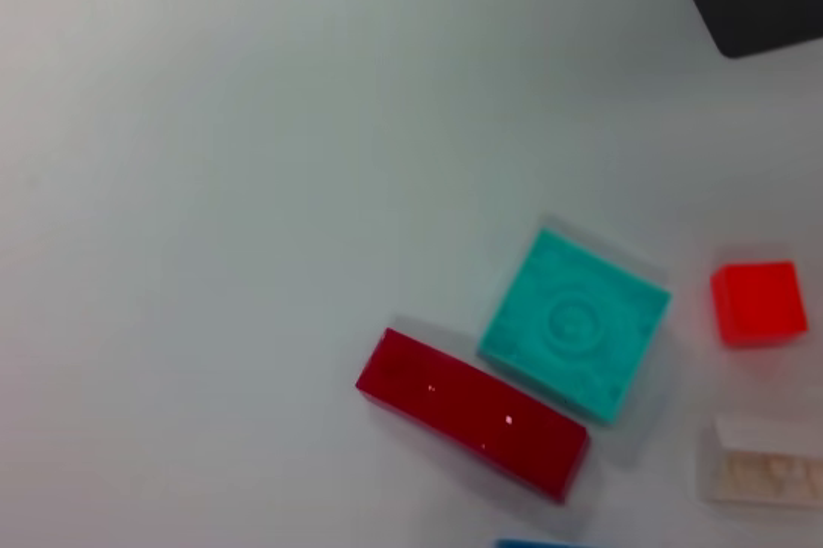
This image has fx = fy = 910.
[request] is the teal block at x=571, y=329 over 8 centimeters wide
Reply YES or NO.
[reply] NO.
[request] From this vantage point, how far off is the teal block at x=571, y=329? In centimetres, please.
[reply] 19.8 centimeters.
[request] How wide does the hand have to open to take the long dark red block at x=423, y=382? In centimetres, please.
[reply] 1.5 centimeters.
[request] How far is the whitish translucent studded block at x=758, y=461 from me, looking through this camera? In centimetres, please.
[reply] 19.4 centimeters.
